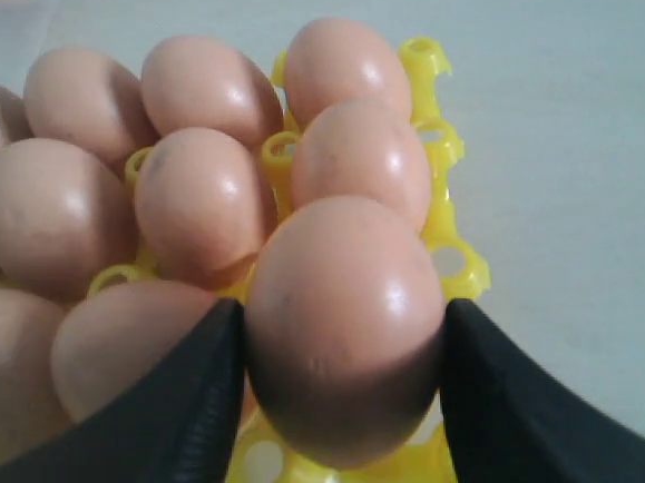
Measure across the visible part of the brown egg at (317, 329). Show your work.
True span ≈ 3.7 cm
Opposite edges: (245, 325), (441, 338)
Apparent span = sqrt((441 - 245)^2 + (338 - 325)^2) = 196 px
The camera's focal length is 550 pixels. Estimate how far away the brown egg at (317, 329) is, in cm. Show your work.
Depth = focal length * true span / apparent span = 550 * 3.7 / 196 = 10.4 cm
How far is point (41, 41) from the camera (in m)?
0.321
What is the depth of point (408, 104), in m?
0.180
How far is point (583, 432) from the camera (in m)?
0.070
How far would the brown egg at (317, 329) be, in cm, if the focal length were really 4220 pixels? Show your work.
Depth = focal length * true span / apparent span = 4220 * 3.7 / 196 = 79.7 cm
